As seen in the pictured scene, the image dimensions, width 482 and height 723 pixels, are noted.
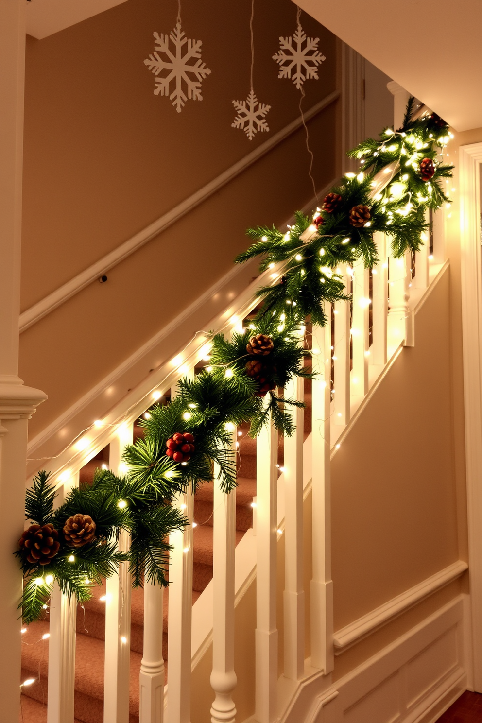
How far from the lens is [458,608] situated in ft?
9.18

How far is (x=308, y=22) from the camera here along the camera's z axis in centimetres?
411

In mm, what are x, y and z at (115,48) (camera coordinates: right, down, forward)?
(-646, -1614, 3100)

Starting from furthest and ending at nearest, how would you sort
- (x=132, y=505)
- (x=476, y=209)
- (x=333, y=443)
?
(x=476, y=209), (x=333, y=443), (x=132, y=505)

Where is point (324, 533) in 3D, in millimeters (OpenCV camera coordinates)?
(275, 564, 1972)

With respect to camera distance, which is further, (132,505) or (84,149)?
(84,149)

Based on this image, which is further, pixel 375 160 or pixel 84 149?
pixel 84 149

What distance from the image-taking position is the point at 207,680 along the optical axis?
5.50 ft

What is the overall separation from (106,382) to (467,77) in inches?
81.2

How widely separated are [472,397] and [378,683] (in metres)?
1.34

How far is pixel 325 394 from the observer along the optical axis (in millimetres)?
2020

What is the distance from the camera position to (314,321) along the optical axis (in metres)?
1.86

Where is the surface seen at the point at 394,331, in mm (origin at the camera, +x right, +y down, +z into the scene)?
(651, -129, 2543)

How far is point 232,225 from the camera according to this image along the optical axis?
3.79 m

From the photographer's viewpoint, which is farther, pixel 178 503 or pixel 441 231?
pixel 441 231

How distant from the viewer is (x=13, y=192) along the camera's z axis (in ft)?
3.58

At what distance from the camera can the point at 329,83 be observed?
444 cm

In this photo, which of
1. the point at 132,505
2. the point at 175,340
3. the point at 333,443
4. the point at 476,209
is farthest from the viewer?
the point at 175,340

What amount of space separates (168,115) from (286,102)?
1126mm

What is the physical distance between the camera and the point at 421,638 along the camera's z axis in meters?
2.51

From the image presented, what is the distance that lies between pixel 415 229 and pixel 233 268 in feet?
5.76

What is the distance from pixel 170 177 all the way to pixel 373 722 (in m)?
2.79

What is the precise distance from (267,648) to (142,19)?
10.2 ft
